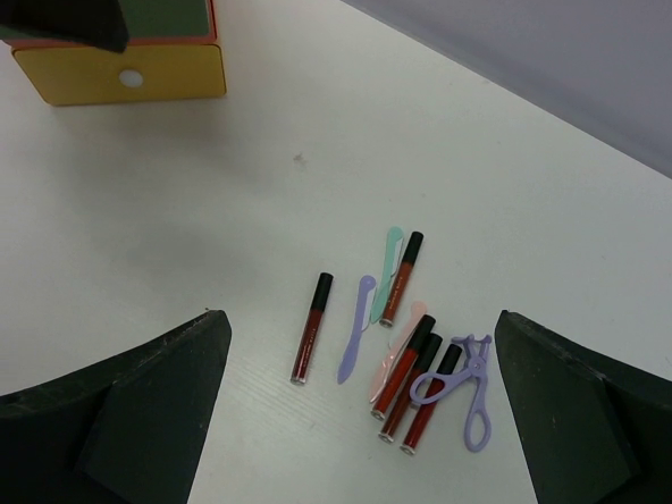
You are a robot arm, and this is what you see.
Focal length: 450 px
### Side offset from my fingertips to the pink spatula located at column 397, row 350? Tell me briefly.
Approximately 34 mm right.

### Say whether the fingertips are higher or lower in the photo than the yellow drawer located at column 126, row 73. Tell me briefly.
In the photo, the fingertips appear lower than the yellow drawer located at column 126, row 73.

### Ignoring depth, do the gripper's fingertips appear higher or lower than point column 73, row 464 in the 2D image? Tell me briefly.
In the 2D image, the gripper's fingertips appear higher than point column 73, row 464.

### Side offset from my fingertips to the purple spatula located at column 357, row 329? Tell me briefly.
Approximately 3 mm left.

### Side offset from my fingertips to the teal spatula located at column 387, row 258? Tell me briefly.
Approximately 27 mm right.

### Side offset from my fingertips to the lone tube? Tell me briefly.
Approximately 45 mm left.

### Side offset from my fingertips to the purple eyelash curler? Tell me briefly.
Approximately 102 mm right.

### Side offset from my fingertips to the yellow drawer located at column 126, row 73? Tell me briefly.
Approximately 236 mm left.

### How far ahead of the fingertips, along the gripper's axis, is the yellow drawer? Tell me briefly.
Approx. 347 mm.

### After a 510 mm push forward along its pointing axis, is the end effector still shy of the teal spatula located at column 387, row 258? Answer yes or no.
No

